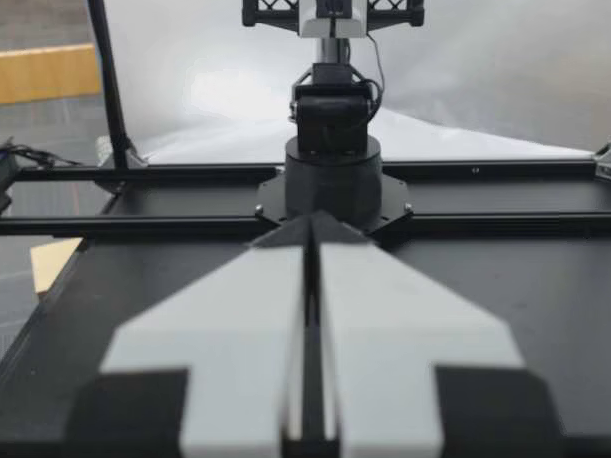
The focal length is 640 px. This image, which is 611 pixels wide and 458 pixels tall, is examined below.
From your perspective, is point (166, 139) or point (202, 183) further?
point (166, 139)

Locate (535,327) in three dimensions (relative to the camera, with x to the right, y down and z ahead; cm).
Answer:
(20.5, 8.8, 56.8)

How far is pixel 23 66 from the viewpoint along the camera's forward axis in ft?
8.736

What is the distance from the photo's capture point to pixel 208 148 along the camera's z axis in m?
0.986

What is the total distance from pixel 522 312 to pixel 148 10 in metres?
0.682

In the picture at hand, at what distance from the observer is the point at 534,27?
99.4cm

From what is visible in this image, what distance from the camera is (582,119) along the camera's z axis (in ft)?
3.445

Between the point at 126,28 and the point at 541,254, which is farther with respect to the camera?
the point at 126,28

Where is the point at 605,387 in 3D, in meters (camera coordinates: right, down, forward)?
(0.234, 0.124, 0.496)

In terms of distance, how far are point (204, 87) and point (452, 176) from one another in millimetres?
413

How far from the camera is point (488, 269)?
65.7cm

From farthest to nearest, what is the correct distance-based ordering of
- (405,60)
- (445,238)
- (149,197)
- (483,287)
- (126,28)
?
(405,60) > (126,28) > (149,197) > (445,238) > (483,287)

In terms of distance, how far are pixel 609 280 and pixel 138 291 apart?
46.9cm

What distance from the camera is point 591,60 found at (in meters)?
1.006

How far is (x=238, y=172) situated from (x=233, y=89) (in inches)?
7.64

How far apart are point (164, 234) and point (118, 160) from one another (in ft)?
0.871

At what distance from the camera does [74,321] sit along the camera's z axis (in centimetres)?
58.8

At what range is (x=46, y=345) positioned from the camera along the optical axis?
1.829ft

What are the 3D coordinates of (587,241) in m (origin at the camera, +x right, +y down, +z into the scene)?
(0.312, 0.014, 0.707)

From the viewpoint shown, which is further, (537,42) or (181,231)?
(537,42)

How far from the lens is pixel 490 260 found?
26.51 inches

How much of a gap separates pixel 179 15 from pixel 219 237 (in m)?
0.403

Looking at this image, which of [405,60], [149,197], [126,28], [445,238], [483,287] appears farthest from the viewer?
[405,60]
